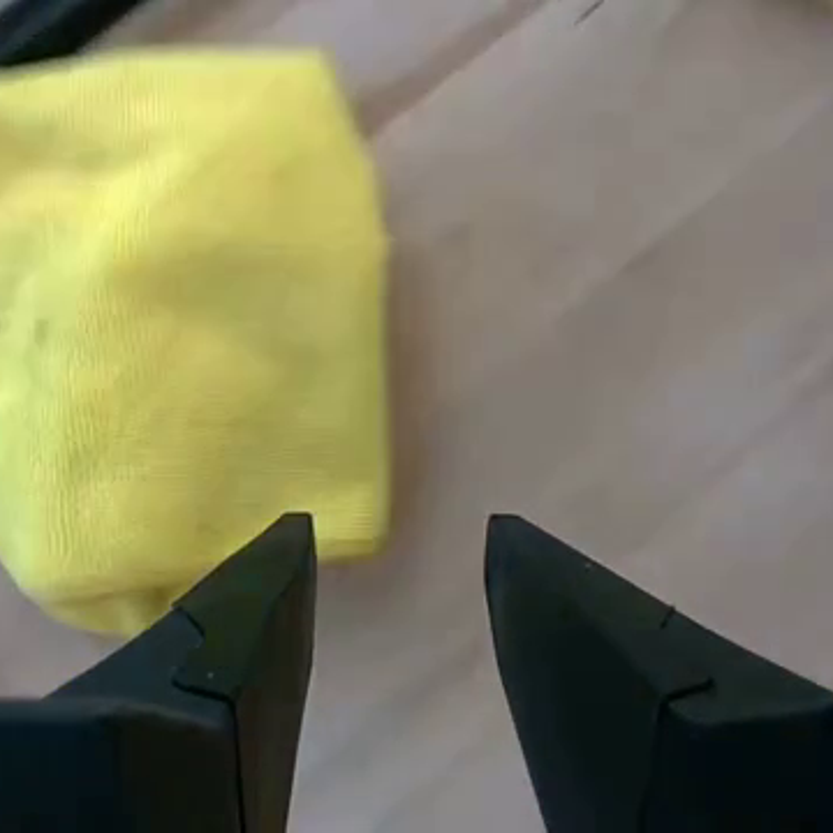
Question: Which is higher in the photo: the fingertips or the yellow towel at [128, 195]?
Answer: The yellow towel at [128, 195] is higher in the photo.

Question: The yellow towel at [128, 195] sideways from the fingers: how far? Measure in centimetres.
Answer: I'd say 7.2 centimetres left.

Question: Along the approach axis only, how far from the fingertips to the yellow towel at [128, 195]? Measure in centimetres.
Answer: Roughly 12.7 centimetres ahead of the tips.

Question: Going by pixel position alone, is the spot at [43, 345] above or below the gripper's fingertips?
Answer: The spot at [43, 345] appears above the gripper's fingertips in the picture.

